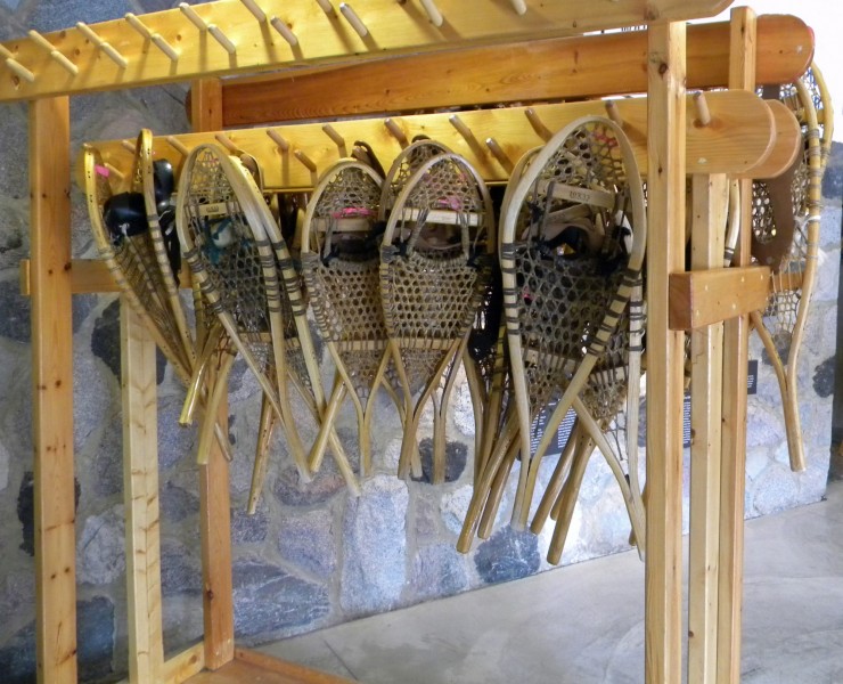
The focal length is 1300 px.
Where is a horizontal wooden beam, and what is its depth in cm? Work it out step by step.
Position in the image: (475, 131)
Endpoints: (76, 177), (794, 125)
Apparent size = √((794 − 76)² + (177 − 125)²) = 720 px
Real size ≈ 176.0 cm
Depth = focal length × real size / apparent size = 1300 × 176.0 / 720 = 317.8 cm
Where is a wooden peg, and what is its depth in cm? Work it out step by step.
Position in the image: (103, 45)
Endpoints: (76, 22), (125, 66)
Apparent size = √((125 − 76)² + (66 − 22)²) = 66 px
Real size ≈ 16.0 cm
Depth = focal length × real size / apparent size = 1300 × 16.0 / 66 = 315.2 cm
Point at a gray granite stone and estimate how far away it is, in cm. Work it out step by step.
Position in the image: (375, 547)
Endpoints: (366, 612), (384, 475)
Apparent size = √((384 − 366)² + (612 − 475)²) = 138 px
Real size ≈ 49.2 cm
Depth = focal length × real size / apparent size = 1300 × 49.2 / 138 = 463.5 cm
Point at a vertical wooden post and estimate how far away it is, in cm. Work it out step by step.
Position in the image: (736, 390)
Endpoints: (731, 682), (745, 7)
Apparent size = √((745 − 731)² + (682 − 7)²) = 675 px
Real size ≈ 175.5 cm
Depth = focal length × real size / apparent size = 1300 × 175.5 / 675 = 338.0 cm
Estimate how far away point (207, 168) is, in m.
3.14
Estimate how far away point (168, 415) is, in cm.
411.8
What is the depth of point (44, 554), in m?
3.44
